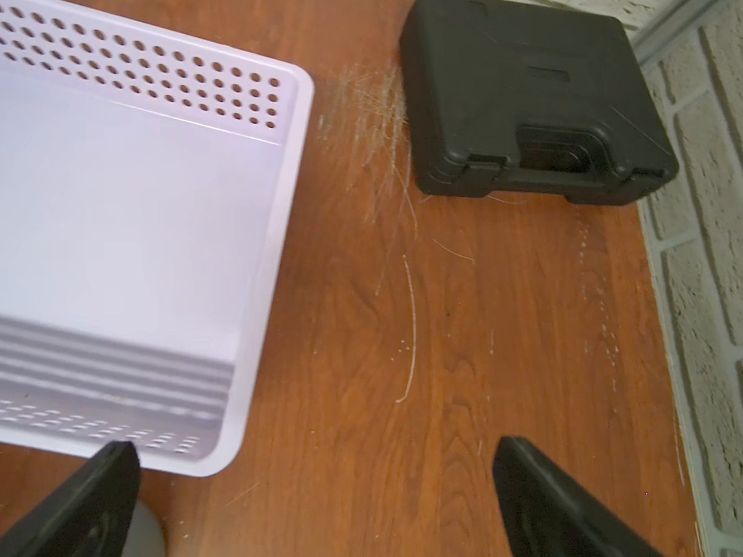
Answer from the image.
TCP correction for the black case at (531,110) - right by 18.4 centimeters, up by 4.4 centimeters
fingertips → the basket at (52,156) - 32.5 centimeters
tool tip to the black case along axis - 28.5 centimeters
